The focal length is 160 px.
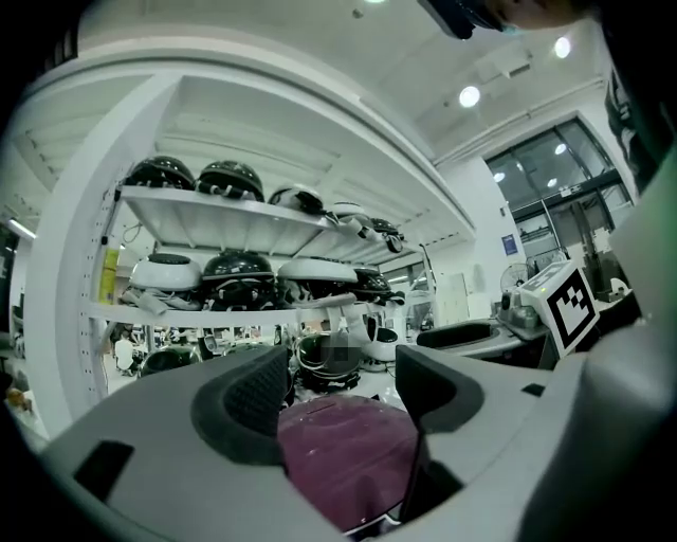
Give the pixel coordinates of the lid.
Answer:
(344,467)

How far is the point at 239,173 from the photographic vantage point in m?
0.50

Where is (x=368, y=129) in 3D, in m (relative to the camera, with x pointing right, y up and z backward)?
(0.251, 1.240, -1.150)

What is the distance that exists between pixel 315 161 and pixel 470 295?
13.780 ft

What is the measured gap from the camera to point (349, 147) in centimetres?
111.1

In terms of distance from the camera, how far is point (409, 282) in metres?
5.27

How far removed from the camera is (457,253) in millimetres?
3638

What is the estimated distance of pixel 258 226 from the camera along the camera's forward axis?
2.382 ft

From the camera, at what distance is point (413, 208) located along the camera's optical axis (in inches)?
98.59

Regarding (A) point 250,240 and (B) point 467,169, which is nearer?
(A) point 250,240

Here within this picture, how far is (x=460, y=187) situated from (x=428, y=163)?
300.2 cm

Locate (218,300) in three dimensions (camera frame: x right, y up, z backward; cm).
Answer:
(-39.7, -10.3, -44.2)

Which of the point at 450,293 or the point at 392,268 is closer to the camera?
the point at 450,293

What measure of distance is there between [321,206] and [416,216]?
8.751 feet

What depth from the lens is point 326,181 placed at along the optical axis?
1.69m

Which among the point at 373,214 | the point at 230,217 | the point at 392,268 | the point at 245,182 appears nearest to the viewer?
the point at 245,182

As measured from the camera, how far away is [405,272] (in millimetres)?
5445

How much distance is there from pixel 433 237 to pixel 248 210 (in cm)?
437.7
